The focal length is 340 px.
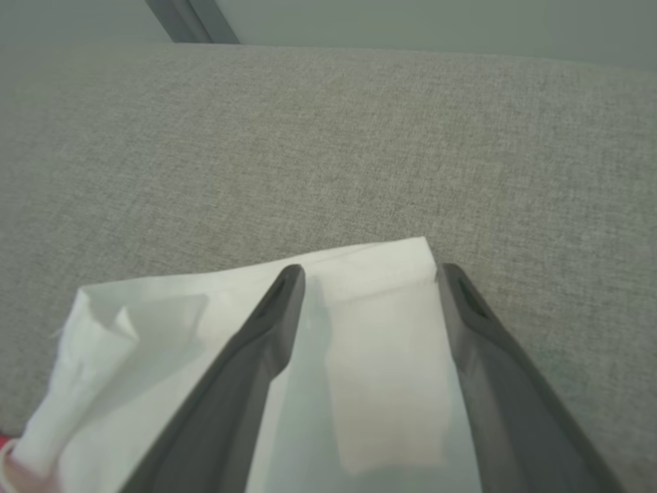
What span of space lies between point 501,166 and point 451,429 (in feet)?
0.288

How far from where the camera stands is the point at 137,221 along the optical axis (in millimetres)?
144

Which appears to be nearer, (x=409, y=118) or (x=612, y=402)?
(x=612, y=402)

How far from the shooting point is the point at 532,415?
57mm

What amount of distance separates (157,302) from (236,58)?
0.457ft

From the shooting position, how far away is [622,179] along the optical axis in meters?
0.103

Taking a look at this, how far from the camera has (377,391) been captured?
9.6cm

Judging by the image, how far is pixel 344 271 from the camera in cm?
11.2

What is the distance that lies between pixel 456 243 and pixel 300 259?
0.052m

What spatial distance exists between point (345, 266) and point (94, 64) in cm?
21.6

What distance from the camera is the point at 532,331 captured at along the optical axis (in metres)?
0.091

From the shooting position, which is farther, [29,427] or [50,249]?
[50,249]

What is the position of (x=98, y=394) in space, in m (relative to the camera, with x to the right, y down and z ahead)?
(-0.064, 0.041, 0.098)

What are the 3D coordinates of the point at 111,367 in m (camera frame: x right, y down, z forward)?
(-0.058, 0.032, 0.095)

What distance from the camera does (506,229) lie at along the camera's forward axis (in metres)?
0.106

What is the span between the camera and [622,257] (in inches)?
3.67

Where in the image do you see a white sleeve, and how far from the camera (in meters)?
(147, 315), 0.107 meters

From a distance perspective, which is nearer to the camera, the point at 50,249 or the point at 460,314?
the point at 460,314
